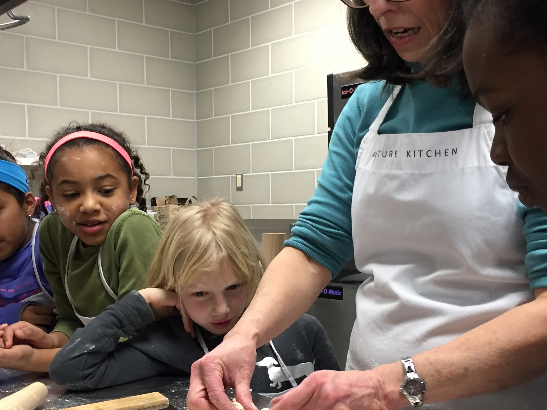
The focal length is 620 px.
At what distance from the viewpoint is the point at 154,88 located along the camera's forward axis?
3.65 metres

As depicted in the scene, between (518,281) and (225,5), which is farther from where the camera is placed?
(225,5)

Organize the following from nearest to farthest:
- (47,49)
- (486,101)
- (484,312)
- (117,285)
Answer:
(486,101), (484,312), (117,285), (47,49)

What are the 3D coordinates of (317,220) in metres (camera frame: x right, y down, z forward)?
(0.08, 0.03, 1.20)

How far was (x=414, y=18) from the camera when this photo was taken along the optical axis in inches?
38.0

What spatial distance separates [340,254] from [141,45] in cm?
273

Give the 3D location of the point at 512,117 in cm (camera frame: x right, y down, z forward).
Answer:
(19, -7, 48)

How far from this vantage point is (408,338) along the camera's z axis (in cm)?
104

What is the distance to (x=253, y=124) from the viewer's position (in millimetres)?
3495

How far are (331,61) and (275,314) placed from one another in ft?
7.23

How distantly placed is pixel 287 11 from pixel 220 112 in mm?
719

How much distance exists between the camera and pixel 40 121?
321cm

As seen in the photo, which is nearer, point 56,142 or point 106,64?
point 56,142

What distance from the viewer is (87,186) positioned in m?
1.63

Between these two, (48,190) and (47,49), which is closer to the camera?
(48,190)

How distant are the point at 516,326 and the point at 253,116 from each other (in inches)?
109

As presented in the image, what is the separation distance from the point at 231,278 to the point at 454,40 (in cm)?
72

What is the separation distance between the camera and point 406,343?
1041 millimetres

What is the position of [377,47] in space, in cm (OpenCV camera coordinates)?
(19, -29, 115)

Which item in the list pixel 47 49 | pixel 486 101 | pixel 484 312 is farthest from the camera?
pixel 47 49

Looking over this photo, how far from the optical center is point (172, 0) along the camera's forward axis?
12.2 ft

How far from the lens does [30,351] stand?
1357 millimetres

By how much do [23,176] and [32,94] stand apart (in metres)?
1.36
